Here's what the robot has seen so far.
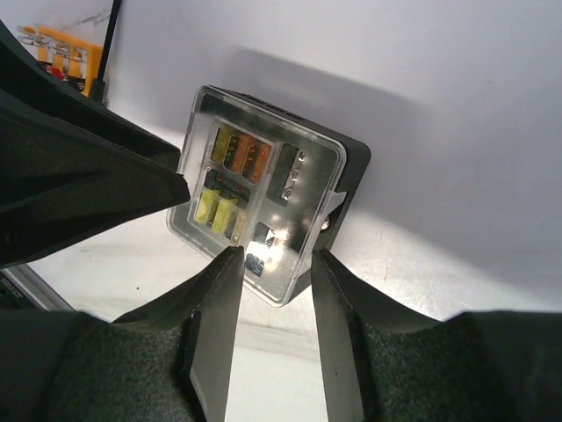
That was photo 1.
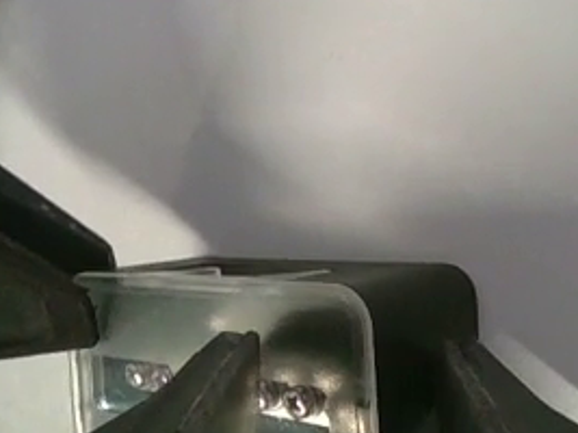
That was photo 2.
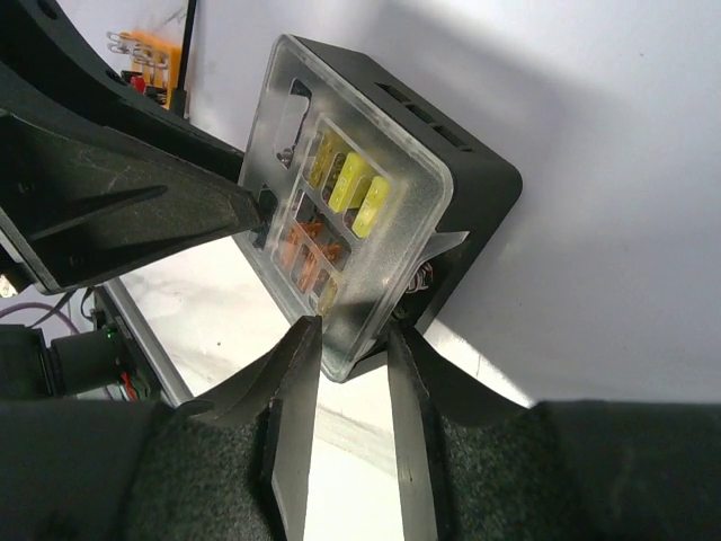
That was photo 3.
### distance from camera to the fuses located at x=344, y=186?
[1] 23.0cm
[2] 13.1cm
2

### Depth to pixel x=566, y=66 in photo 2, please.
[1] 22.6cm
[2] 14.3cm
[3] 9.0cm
2

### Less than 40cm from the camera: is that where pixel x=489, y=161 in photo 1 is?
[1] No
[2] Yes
2

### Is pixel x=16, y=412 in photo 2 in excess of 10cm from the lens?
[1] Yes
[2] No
1

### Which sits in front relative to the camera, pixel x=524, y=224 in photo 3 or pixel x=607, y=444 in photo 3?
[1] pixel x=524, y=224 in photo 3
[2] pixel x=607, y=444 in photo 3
2

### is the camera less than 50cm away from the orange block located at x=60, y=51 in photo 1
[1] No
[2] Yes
2

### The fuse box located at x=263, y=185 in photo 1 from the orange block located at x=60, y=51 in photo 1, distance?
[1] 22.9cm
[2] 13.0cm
1

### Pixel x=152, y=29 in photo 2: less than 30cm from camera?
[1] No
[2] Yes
2

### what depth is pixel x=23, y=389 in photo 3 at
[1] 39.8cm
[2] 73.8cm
1

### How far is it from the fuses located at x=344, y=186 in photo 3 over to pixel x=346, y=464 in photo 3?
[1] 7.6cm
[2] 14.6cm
2

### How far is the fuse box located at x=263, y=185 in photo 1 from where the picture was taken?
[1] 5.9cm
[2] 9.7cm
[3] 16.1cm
3

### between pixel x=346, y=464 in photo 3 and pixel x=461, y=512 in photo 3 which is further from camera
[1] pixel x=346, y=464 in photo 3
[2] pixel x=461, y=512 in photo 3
1

